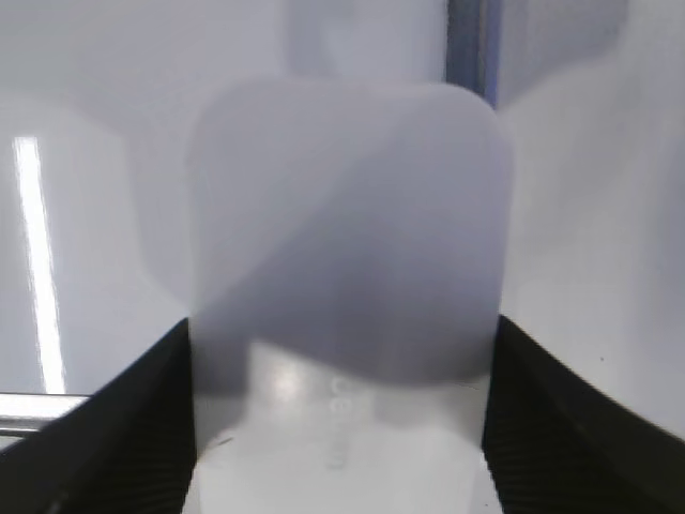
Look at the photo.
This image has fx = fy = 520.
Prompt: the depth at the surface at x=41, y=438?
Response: Around 7.3 cm

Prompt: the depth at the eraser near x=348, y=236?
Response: Around 10.1 cm

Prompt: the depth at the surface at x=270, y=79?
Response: Around 19.2 cm

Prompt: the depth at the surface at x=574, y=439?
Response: Around 7.4 cm

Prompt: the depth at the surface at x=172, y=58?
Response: Around 19.3 cm

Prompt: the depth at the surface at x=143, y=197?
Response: Around 20.5 cm

